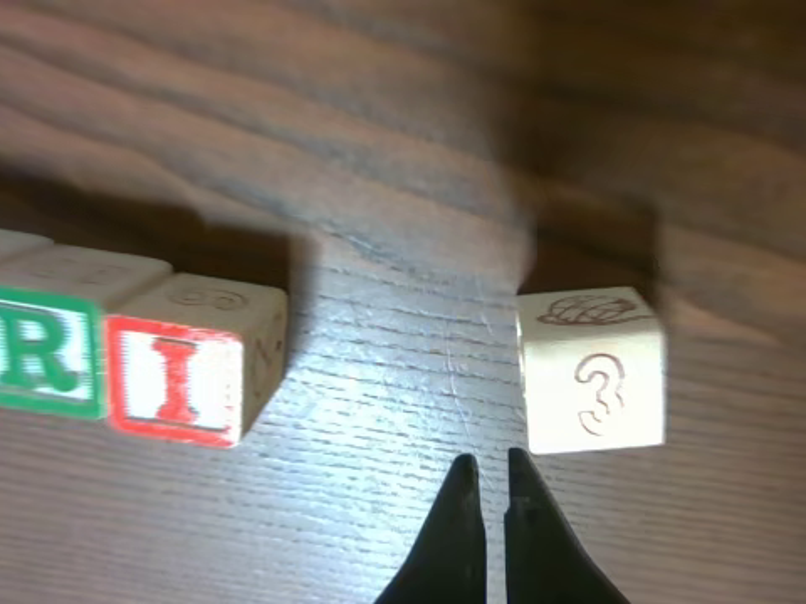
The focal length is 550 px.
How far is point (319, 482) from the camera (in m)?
0.165
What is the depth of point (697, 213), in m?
0.138
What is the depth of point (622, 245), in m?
0.140
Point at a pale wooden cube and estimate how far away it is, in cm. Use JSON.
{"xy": [590, 329], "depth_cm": 11.9}
